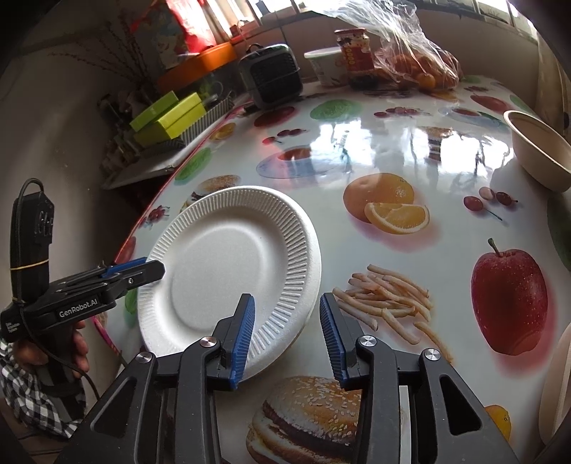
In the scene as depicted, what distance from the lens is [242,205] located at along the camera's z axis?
0.19 m

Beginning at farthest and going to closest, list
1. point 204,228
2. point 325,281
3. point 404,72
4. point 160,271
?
1. point 404,72
2. point 204,228
3. point 160,271
4. point 325,281

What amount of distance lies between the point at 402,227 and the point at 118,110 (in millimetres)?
1223

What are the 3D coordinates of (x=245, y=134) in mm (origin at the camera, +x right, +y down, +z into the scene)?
(-73, -196, 362)

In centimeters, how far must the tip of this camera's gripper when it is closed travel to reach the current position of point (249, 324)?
3.6

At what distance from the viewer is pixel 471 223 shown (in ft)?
0.42

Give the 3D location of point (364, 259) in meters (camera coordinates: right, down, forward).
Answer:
(0.058, 0.012, 0.151)

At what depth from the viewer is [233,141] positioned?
1.186 feet

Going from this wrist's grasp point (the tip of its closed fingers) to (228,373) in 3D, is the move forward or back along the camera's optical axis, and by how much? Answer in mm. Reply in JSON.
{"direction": "back", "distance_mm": 66}

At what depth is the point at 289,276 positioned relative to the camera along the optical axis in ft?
0.46

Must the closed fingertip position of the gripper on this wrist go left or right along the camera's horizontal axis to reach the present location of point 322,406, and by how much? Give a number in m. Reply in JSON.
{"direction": "right", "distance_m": 0.021}

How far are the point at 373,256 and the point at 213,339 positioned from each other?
0.12 m

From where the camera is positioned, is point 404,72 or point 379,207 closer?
point 379,207

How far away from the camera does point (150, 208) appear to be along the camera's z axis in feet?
1.12

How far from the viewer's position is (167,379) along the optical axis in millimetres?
59

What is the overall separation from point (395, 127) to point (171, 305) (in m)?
0.32

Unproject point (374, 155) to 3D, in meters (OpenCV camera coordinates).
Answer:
(0.097, -0.095, 0.211)

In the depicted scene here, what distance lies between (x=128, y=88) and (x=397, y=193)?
1133mm

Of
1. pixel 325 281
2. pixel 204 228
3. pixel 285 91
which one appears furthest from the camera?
pixel 285 91

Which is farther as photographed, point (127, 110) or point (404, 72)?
point (127, 110)

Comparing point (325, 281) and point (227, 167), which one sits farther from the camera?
point (227, 167)

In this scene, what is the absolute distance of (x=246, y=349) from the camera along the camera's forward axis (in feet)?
0.28

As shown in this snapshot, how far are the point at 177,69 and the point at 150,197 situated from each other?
62.7cm

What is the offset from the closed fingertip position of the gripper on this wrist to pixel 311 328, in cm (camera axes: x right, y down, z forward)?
(1.6, 2.0, 0.7)

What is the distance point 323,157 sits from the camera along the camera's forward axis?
0.24 meters

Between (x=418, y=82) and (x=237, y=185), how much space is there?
1.266 ft

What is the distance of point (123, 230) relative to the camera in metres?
0.92
